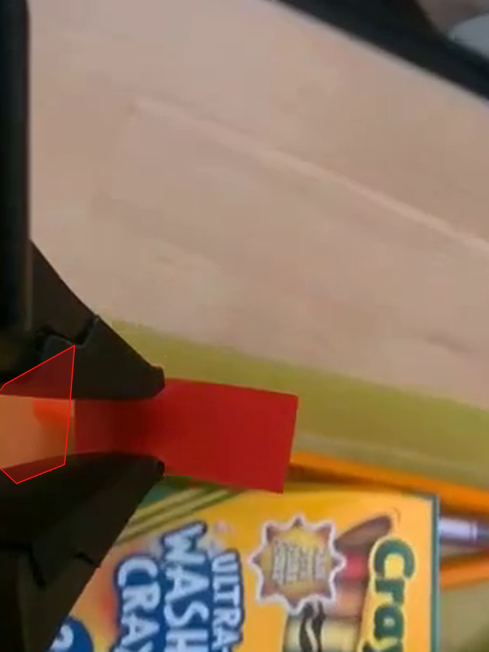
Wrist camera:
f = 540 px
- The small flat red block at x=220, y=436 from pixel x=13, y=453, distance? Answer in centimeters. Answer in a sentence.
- It comes to 6.4 cm.
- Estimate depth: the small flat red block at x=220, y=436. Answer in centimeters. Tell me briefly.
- Close to 10.2 cm.
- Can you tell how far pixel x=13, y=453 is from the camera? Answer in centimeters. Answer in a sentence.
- It's about 13.3 cm away.
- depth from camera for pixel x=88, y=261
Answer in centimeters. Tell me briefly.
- Roughly 15.6 cm from the viewpoint.
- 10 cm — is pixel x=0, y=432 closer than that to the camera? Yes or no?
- No
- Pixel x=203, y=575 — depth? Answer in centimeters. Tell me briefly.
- Roughly 10.4 cm from the viewpoint.
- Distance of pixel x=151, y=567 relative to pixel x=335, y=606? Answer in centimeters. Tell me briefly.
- Just about 4.0 cm.
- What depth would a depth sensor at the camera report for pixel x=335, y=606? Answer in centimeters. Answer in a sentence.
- It's 10.9 cm away.
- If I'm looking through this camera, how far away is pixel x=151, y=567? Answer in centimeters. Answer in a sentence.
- It's 10.3 cm away.
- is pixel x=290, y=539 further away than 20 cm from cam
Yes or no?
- No
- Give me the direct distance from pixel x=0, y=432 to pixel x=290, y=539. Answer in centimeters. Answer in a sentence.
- It's about 7.8 cm.
